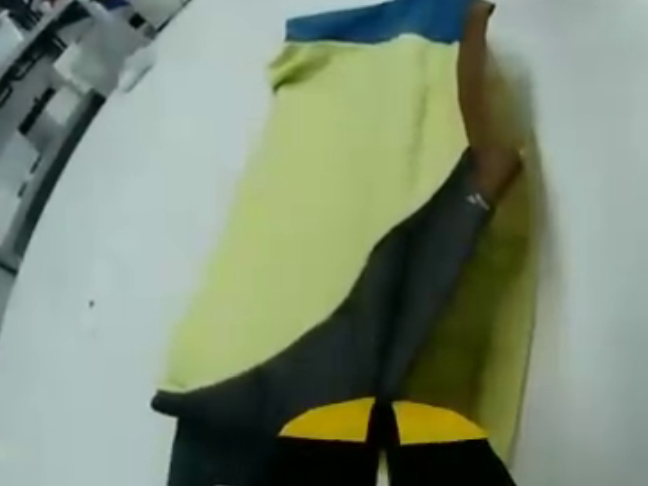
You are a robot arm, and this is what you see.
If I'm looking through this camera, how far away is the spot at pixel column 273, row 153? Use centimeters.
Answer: 30.2
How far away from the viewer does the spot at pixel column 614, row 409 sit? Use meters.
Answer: 0.114
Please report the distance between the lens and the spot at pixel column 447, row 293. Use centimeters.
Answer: 14.1
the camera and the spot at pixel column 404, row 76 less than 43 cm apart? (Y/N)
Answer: Y
